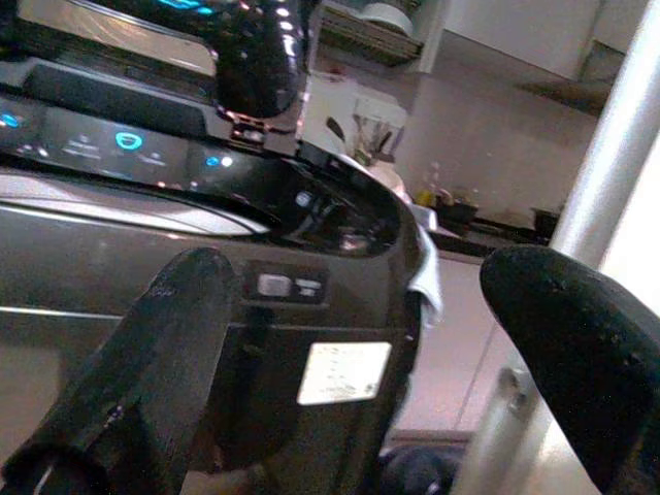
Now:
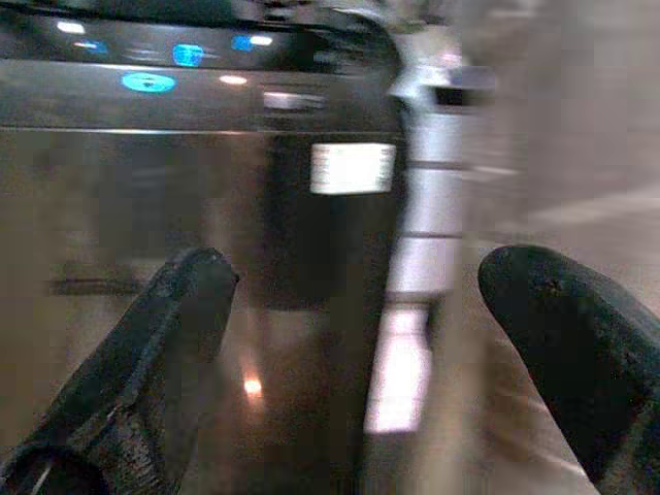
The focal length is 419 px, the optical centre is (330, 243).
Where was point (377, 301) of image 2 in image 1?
out of view
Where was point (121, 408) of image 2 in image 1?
on the gripper
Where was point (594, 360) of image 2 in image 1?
on the gripper
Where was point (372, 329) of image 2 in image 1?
out of view
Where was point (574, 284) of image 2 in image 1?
on the gripper
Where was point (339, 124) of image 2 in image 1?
[338, 317]
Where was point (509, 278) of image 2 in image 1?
on the gripper
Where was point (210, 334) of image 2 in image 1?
on the gripper
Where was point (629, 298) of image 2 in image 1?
on the gripper
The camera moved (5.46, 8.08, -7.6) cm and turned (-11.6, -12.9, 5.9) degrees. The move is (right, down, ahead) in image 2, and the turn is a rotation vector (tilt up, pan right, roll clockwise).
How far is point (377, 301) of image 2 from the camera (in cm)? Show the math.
In image 1: out of view, so can't triangulate
Estimated depth ≈ 38.6 cm
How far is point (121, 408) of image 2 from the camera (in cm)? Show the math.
In image 1: it moves with the camera, so can't triangulate
Estimated depth ≈ 5.7 cm
